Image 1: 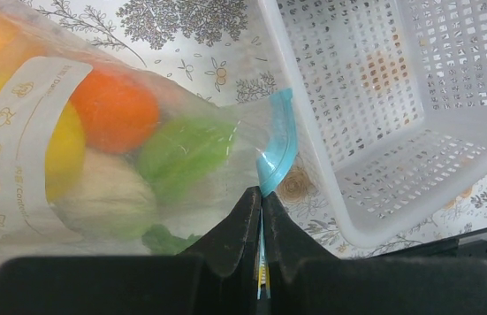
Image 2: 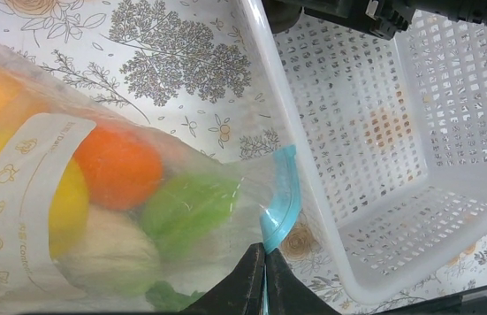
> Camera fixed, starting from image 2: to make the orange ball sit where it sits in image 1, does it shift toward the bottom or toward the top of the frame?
Toward the top
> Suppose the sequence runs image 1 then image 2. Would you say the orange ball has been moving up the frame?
No
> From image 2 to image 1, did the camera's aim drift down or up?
Down
